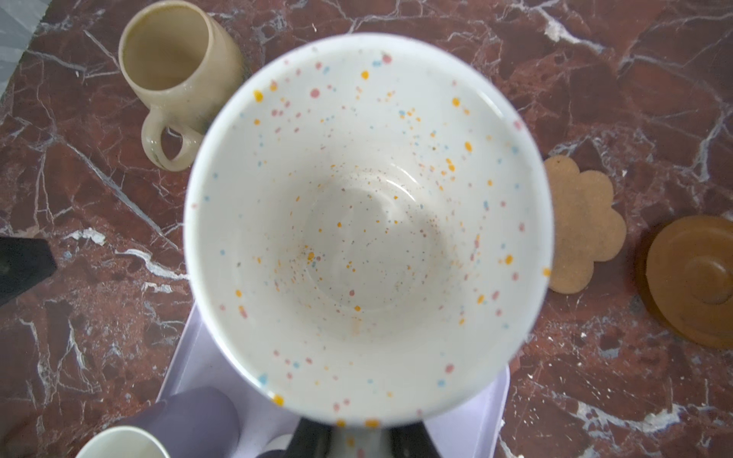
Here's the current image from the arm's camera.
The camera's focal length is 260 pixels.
Query: how wide would u say the white speckled cup @ column 349, row 118 is
Use m. Roughly is fine.
Result: In reality, the white speckled cup @ column 349, row 118 is 0.09 m wide.
Query: distance from camera to the paw-shaped coaster? Use m. Roughly is fine.
Result: The estimated depth of the paw-shaped coaster from the camera is 0.25 m.
